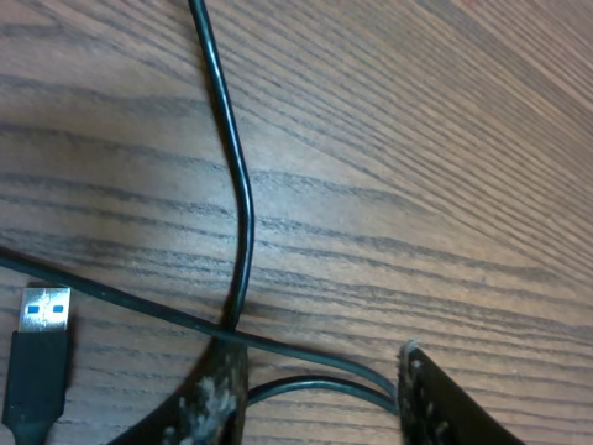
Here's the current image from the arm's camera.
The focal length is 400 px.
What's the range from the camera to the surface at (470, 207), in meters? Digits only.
0.182
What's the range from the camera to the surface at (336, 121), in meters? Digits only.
0.158
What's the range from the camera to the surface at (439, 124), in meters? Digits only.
0.175
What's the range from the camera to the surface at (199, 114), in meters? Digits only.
0.141
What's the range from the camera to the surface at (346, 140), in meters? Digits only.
0.160
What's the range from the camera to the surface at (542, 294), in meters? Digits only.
0.200
